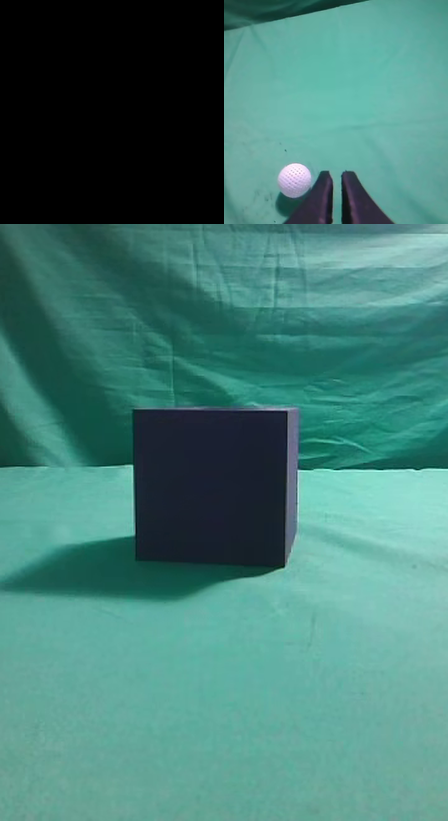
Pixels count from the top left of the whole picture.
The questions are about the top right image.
Operator: is the ball near [294, 180] on the gripper's right side
Robot: no
Operator: If the hand keeps moving straight where it points, how far until the fingertips are level with the ball near [294, 180]? Tell me briefly.
Robot: About 5.3 inches along the axis.
Operator: In the wrist-mounted camera's frame, is an up or a down shift needed to point at the ball near [294, 180]? Answer in a sentence.
Robot: The answer is down.
